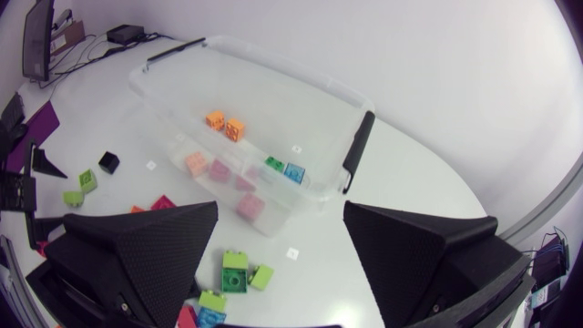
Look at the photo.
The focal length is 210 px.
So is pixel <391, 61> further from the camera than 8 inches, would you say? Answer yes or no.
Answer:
Yes.
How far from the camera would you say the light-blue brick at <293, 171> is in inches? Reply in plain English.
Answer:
Approximately 13.6 inches.
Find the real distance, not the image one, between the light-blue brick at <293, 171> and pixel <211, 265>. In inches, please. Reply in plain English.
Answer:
roughly 7.8 inches
